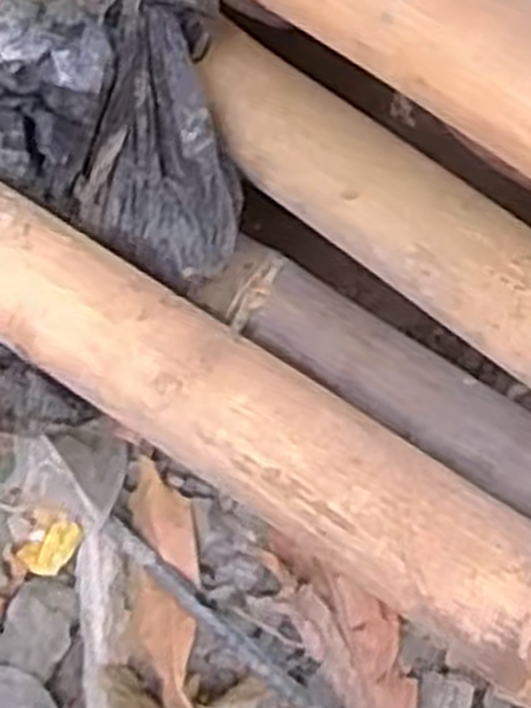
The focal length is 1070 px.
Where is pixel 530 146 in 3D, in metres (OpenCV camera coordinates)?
(0.110, -0.086, 0.433)

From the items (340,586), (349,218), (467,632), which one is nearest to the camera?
(467,632)

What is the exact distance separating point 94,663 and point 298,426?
0.591ft

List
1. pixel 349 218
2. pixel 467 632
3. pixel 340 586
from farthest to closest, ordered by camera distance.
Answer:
pixel 340 586 > pixel 349 218 > pixel 467 632

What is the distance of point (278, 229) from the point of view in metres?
0.620

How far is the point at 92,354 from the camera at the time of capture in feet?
1.583

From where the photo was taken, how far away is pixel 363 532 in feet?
1.516

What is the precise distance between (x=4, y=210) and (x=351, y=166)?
165 mm

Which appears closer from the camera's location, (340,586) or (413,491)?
(413,491)

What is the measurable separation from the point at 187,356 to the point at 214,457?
0.046 metres

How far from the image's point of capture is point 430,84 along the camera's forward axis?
1.450 ft

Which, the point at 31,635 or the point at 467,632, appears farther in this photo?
the point at 31,635

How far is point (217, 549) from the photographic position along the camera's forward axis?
567mm

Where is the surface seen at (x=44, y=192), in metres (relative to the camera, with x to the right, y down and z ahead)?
(-0.111, -0.082, 0.534)

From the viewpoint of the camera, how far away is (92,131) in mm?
501

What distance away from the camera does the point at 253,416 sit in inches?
18.58

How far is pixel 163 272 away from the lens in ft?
1.724

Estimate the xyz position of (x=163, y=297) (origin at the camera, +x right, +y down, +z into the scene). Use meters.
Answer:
(-0.047, -0.027, 0.498)

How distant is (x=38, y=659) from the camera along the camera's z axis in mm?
556

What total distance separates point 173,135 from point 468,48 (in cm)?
15.1

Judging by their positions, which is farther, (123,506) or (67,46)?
(123,506)

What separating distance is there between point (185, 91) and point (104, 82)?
0.037 m

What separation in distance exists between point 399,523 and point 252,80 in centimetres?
21.7
